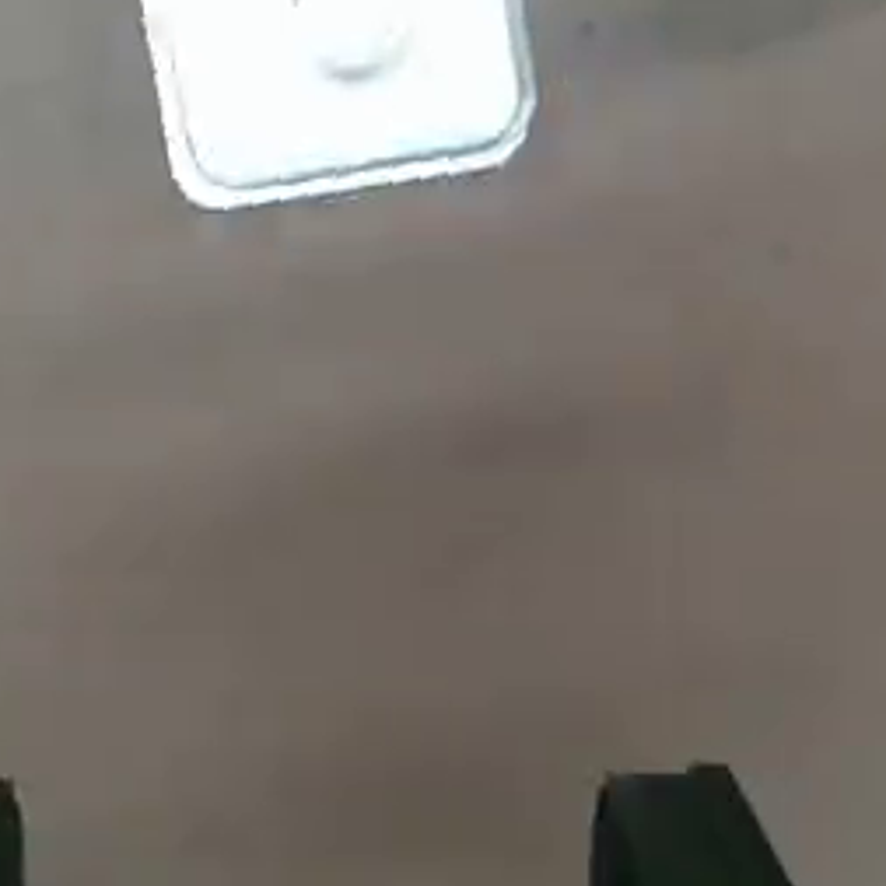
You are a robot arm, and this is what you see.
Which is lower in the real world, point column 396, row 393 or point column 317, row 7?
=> point column 396, row 393
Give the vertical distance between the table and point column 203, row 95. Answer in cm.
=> around 2.1 centimeters
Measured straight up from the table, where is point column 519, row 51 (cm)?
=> around 2.5 centimeters
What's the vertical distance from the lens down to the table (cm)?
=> around 58.3 centimeters
